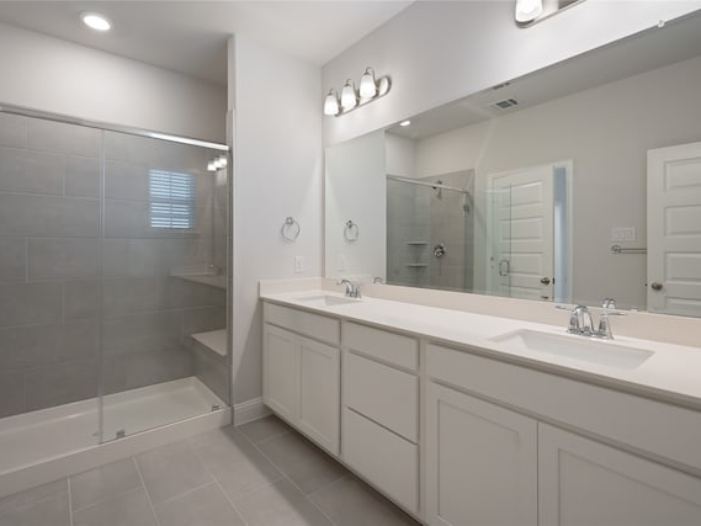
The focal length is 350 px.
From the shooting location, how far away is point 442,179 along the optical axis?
1981mm

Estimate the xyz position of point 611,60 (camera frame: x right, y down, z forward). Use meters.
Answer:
(0.99, -0.77, 1.35)

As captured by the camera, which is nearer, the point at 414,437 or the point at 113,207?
the point at 414,437

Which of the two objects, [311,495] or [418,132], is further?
[418,132]

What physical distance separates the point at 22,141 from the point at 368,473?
2.78 metres

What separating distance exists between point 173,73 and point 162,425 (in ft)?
8.53

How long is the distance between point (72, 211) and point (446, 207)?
236 cm

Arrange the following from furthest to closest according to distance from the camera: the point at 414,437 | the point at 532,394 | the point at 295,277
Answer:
the point at 295,277, the point at 414,437, the point at 532,394

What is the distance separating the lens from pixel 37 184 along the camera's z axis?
2.15 metres

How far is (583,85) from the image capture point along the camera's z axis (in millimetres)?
1426

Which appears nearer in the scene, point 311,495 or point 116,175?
point 311,495

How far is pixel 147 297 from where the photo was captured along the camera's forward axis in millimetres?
2328

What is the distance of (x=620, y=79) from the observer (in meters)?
1.33

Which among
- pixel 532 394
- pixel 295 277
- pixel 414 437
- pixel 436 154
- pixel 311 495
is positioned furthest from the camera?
pixel 295 277

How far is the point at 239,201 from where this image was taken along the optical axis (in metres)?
2.32

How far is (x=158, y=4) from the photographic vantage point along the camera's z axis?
197 cm

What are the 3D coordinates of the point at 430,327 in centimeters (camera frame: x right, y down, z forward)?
(33, 26, 144)

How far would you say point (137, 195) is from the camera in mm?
2244

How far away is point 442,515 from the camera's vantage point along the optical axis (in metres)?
1.28

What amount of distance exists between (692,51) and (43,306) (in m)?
3.45

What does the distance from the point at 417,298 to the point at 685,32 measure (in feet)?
5.02

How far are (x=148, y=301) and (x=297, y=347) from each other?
114 centimetres

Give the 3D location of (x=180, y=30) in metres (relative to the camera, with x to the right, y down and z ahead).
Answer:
(-1.10, -1.50, 2.21)
